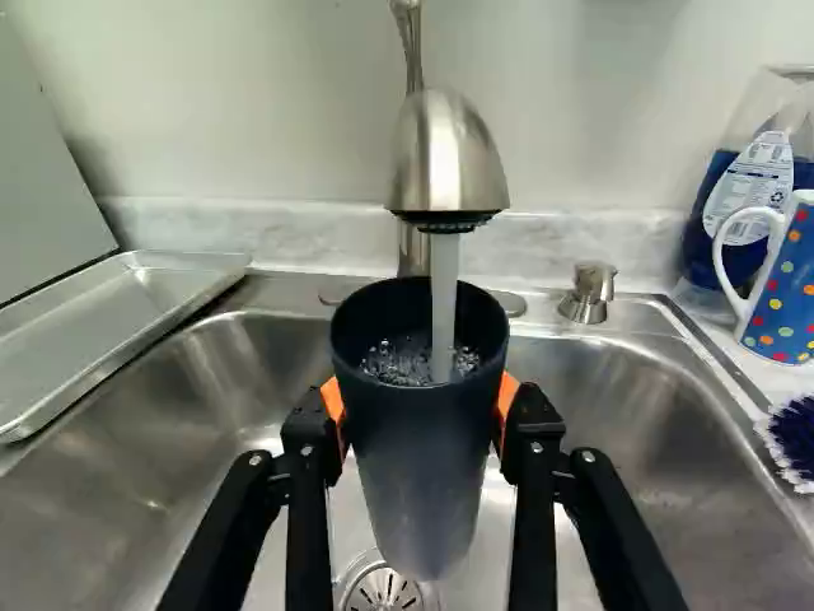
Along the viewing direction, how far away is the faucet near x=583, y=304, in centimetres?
34.2
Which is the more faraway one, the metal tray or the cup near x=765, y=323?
metal tray
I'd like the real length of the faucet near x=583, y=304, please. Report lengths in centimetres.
6.8
